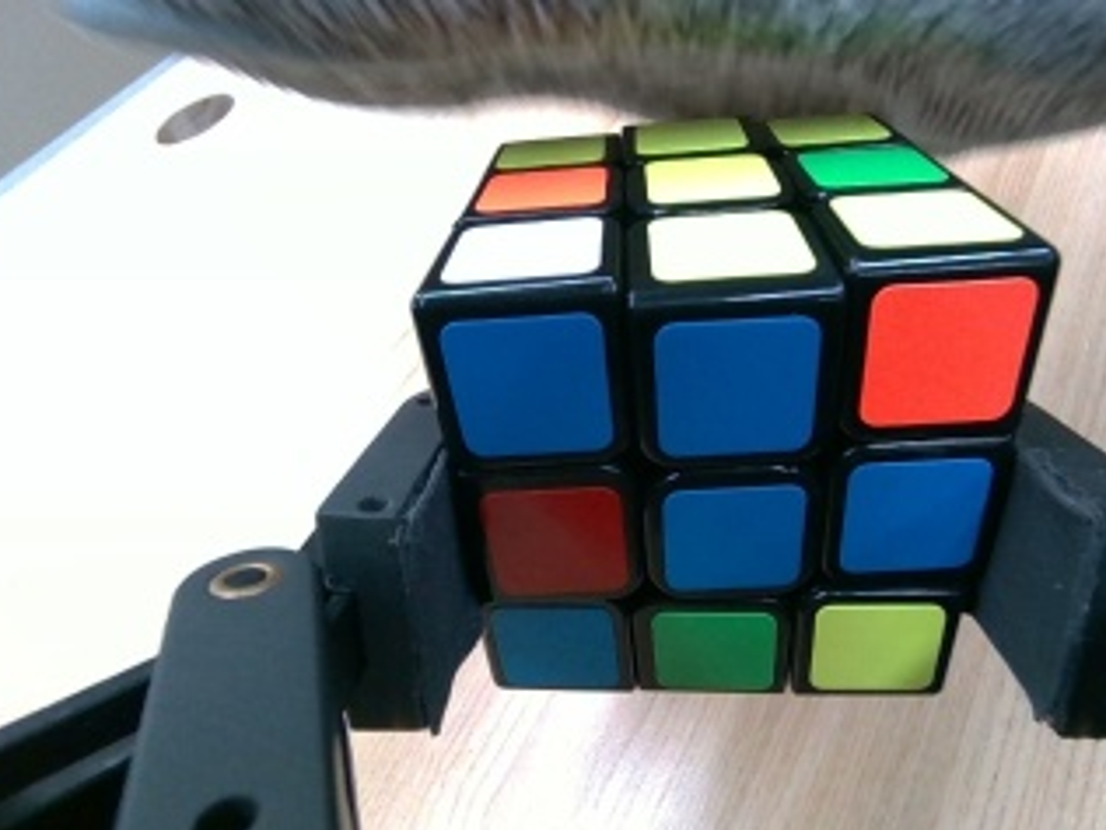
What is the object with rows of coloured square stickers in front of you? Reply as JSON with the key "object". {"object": "puzzle cube"}
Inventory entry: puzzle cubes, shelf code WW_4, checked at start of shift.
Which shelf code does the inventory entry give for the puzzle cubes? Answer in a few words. Shelf code WW_4
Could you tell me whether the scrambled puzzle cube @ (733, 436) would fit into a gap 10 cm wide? Yes
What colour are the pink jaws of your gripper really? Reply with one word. Black
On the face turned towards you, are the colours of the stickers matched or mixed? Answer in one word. Mixed
